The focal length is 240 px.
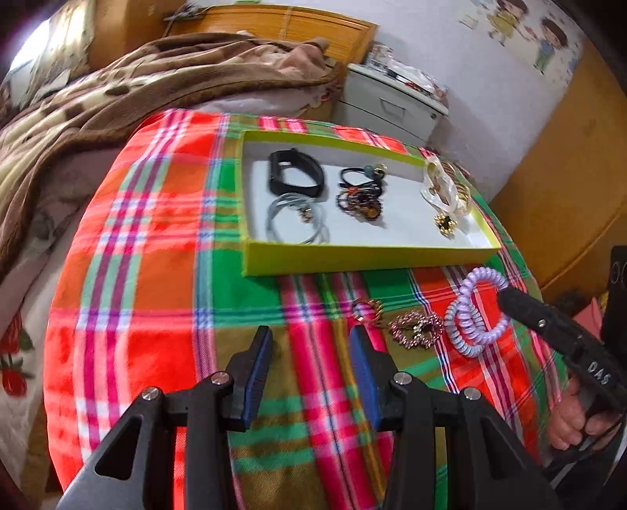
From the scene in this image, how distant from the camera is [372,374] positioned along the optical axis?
0.269 feet

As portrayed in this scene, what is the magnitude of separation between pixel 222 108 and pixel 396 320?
0.47 metres

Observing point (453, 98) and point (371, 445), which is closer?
point (371, 445)

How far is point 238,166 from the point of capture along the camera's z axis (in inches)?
6.39

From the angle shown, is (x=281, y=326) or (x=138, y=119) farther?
(x=138, y=119)

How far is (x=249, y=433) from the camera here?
0.10 m

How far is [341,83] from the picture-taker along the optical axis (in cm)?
72.0

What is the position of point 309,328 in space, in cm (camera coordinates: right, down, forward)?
(0.0, 3.5, 14.1)

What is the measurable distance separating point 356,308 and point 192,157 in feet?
0.67

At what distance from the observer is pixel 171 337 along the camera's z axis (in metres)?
0.11

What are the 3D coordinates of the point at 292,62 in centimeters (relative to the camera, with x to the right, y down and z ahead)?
(-5.9, -70.1, 58.9)

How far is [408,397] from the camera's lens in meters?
0.07

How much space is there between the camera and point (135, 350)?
0.10 meters

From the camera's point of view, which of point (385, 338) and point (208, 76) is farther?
point (208, 76)

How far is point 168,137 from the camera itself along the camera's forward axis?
0.700ft

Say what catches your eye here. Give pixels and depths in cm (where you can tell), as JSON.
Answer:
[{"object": "purple spiral hair tie", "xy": [480, 286]}, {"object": "plaid cloth", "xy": [156, 274], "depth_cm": 13.1}, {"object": "black band", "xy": [296, 179]}, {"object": "yellow-green shallow tray", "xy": [352, 260], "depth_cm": 15.8}, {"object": "grey cord bracelet", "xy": [296, 219]}, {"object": "pale blue spiral tie", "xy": [463, 334]}]

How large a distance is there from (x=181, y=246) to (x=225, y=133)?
0.17m
